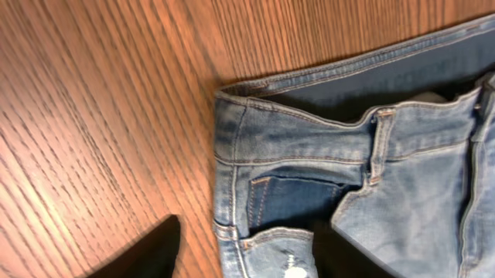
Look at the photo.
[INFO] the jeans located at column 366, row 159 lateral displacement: 3.3 inches right.
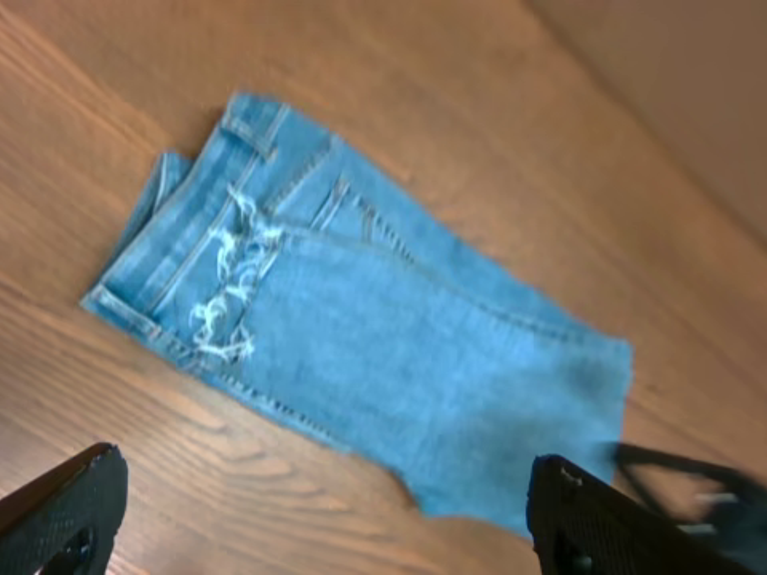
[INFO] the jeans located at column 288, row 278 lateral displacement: 1.4 inches left.
